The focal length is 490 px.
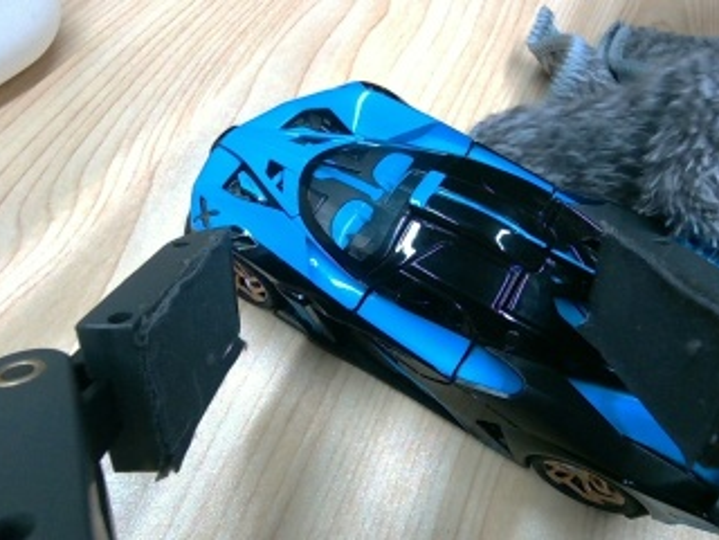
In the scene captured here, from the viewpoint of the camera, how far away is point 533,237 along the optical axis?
10.2cm

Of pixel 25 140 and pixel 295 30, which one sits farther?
pixel 295 30

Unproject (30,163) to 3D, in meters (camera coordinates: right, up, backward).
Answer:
(-0.100, 0.033, -0.152)

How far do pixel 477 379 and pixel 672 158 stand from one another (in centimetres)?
6.4

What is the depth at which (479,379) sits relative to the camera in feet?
0.298

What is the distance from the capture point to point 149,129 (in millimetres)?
162

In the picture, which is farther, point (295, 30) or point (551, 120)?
point (295, 30)

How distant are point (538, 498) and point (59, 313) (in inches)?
4.94

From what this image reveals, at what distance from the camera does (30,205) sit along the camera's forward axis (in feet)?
0.473

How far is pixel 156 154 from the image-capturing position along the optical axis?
15.7cm

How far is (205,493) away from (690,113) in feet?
0.437

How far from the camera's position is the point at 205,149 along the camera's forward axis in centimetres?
15.8

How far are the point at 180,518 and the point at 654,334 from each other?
9.9 centimetres

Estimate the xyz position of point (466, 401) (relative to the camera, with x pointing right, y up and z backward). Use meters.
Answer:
(0.021, -0.026, -0.094)

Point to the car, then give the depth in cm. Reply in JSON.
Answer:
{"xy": [410, 248], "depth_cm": 10.2}

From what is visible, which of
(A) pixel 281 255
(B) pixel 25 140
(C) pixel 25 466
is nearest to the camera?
(C) pixel 25 466

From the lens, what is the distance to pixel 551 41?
177 mm

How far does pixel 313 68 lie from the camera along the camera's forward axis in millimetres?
182
